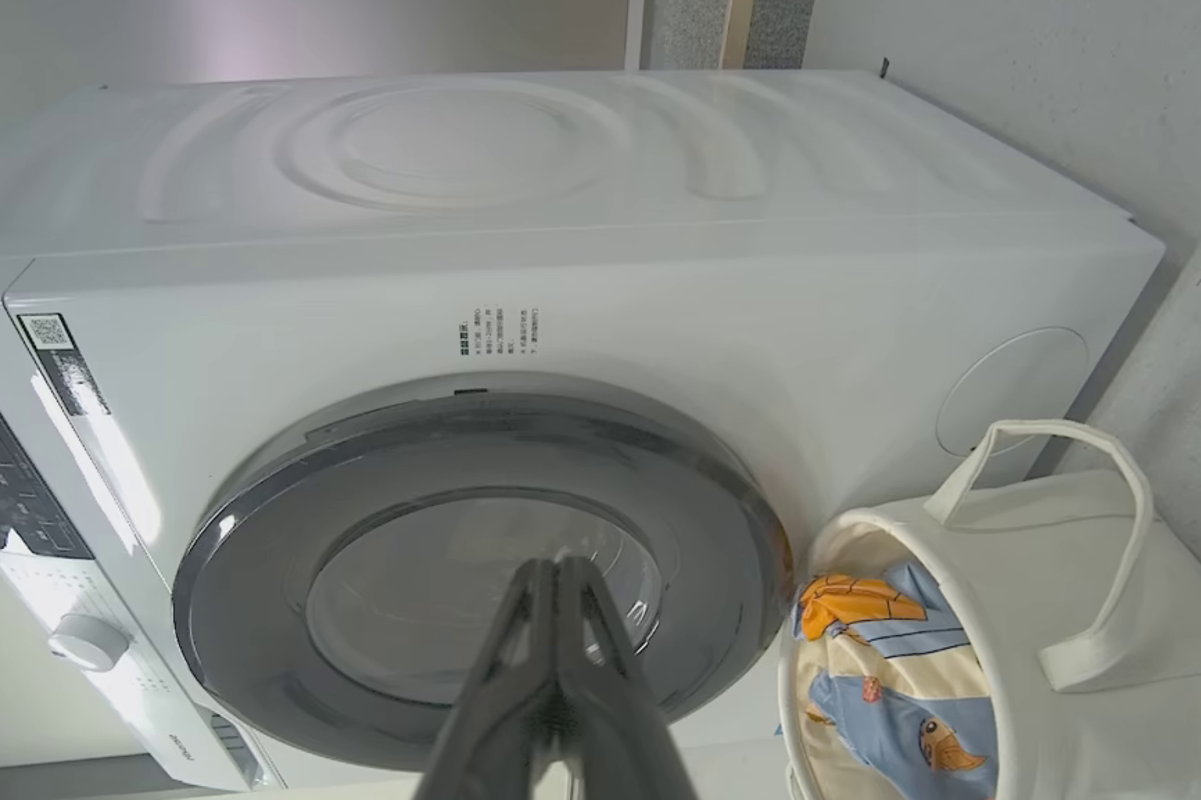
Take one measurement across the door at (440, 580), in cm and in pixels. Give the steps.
Actual span ≈ 44.4 cm
Endpoints: (177, 632), (774, 514)
Apparent span = √((774 - 177)² + (632 - 514)²) = 609 px
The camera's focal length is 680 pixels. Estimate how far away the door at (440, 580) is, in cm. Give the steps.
Depth = focal length · actual span / apparent span = 680 · 44.4 / 609 = 49.6 cm
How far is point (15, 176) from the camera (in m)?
0.509
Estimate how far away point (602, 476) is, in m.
0.454
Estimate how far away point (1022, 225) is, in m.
0.441
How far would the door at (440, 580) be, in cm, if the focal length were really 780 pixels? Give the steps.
Depth = focal length · actual span / apparent span = 780 · 44.4 / 609 = 56.9 cm
